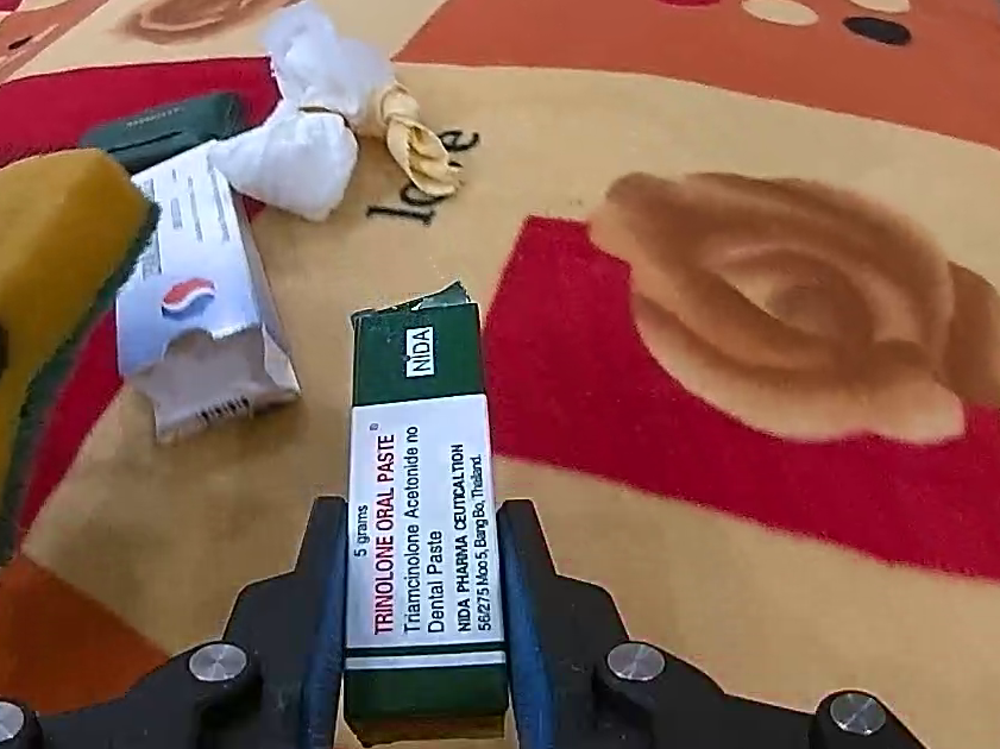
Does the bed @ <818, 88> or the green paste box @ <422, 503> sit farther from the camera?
bed
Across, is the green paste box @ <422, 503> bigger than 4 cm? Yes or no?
no
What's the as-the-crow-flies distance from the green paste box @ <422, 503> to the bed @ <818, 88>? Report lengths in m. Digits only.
0.259
